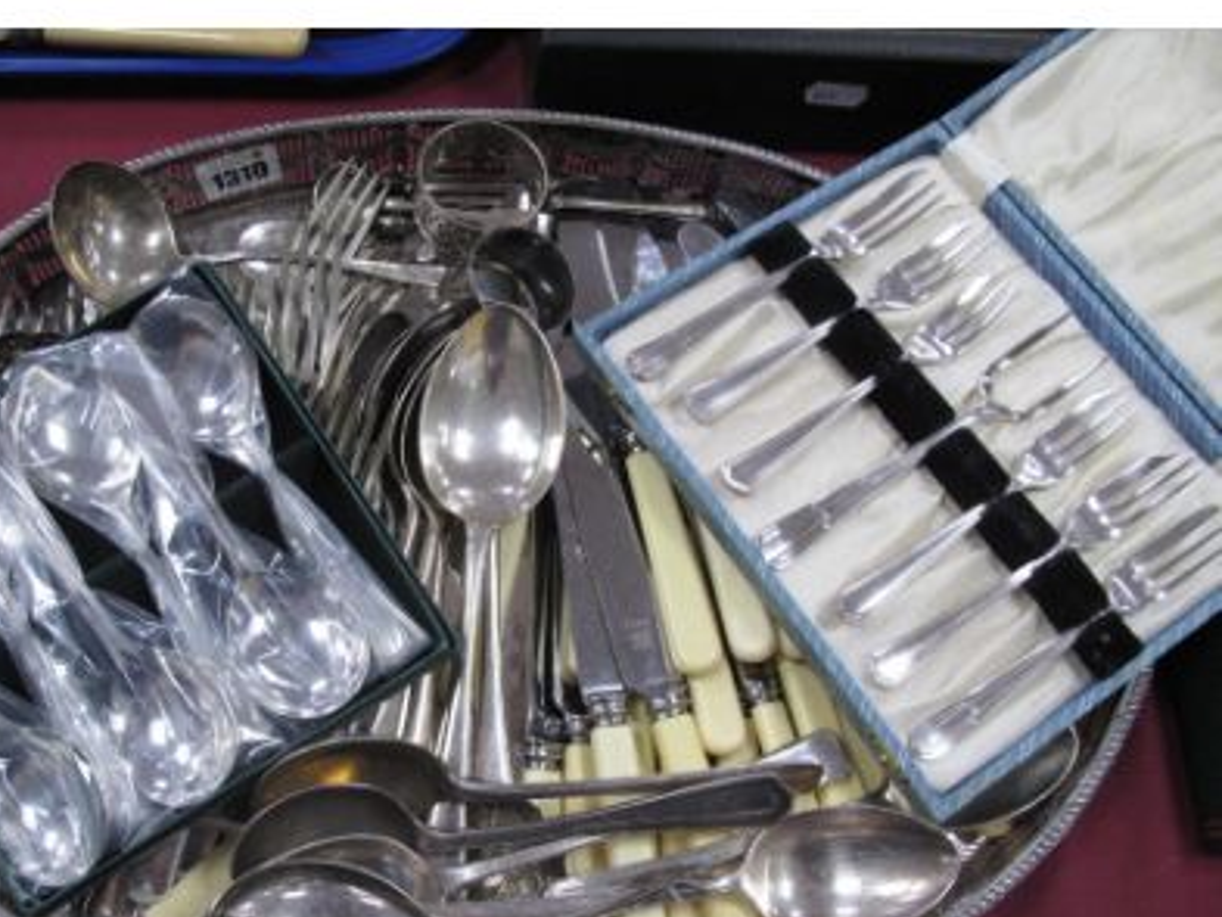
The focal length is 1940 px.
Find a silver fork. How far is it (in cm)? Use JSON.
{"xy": [887, 474], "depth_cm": 67.6}
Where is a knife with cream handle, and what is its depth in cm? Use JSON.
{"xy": [660, 697], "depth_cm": 66.5}
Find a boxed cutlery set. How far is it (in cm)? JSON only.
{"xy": [119, 589], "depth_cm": 65.5}
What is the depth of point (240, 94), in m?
0.80
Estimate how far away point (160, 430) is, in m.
0.67
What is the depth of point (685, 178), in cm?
76.4
